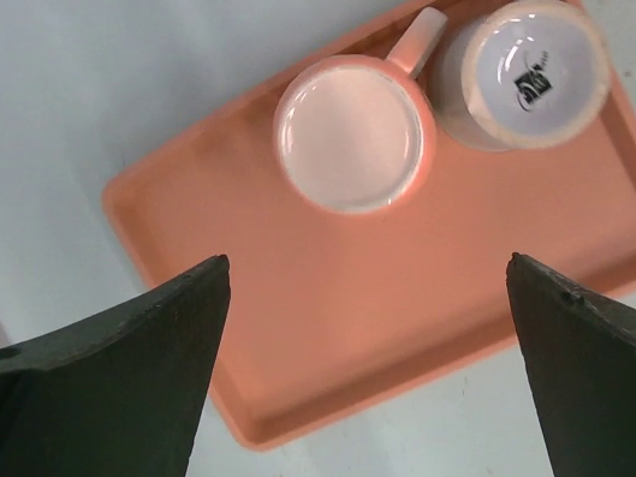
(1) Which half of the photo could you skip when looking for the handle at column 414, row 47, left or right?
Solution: Left
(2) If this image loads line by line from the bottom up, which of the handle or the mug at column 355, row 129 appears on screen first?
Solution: The mug
